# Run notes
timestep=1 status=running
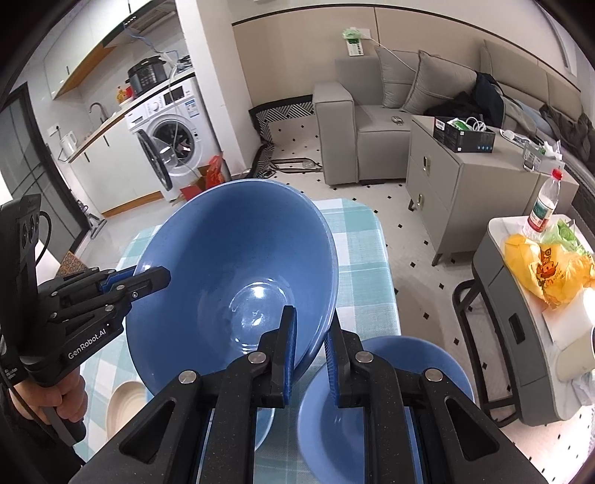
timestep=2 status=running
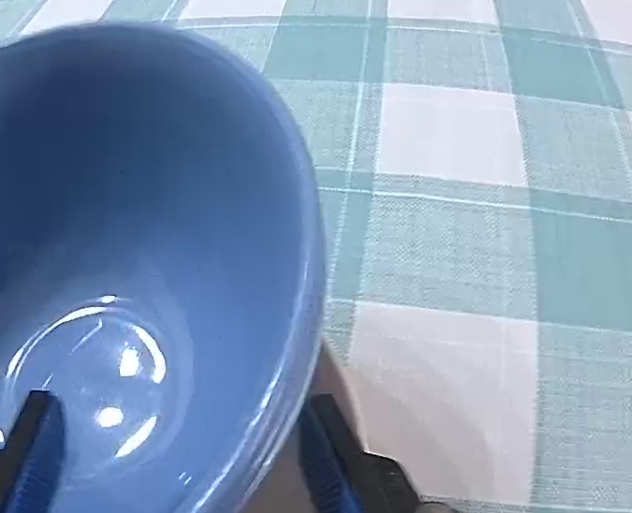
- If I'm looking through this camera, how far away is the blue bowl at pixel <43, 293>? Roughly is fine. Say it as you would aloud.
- Seven inches.
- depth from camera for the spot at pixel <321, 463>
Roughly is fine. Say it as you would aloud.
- Four inches.
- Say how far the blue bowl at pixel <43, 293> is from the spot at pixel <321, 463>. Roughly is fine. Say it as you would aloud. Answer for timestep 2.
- Five inches.
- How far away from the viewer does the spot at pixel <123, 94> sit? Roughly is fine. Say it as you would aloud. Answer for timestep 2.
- Six inches.
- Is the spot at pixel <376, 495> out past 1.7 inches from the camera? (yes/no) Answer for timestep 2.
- Yes.
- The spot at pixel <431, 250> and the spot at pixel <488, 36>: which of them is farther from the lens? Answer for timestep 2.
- The spot at pixel <488, 36>.
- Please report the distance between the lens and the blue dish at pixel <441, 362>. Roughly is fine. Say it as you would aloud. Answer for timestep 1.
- Seven inches.
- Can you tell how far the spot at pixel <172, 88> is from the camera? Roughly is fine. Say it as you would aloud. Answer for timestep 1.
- Thirty-five inches.
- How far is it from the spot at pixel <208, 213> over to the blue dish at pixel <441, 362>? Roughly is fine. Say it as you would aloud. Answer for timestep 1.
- Ten inches.
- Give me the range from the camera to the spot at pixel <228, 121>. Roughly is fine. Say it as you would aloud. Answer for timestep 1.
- Forty-six inches.
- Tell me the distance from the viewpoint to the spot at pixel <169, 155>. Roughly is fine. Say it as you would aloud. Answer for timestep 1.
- Forty-three inches.
